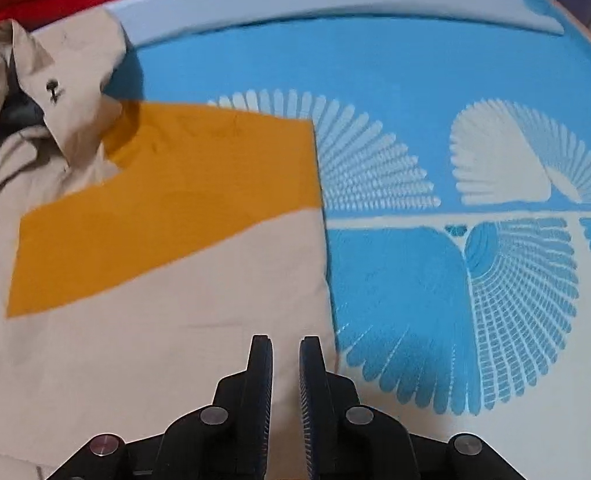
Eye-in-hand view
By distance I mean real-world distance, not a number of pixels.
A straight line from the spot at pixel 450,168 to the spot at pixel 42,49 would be 20.0 inches long.
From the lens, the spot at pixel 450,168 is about 11.9 inches away.
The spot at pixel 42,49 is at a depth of 13.0 inches.
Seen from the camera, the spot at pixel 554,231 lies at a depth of 10.9 inches.
